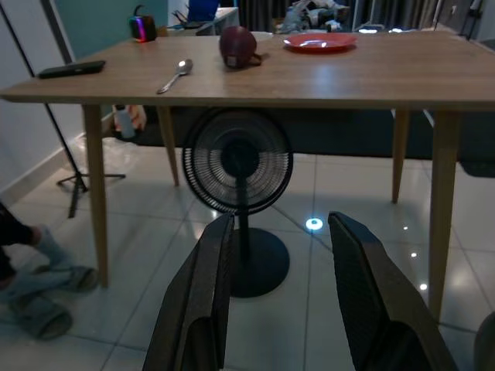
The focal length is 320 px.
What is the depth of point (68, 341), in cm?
91.5
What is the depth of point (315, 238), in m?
1.179
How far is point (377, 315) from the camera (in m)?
0.069
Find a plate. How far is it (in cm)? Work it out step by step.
Position in the image: (306, 42)
Endpoints: (285, 43), (354, 43)
Span in the image = 354 - 285 = 69 px
True span: about 18.7 cm
Distance from the camera = focal length * true span / span in the image = 320 * 18.7 / 69 = 86.7 cm
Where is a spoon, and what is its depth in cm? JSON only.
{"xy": [184, 66], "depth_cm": 73.3}
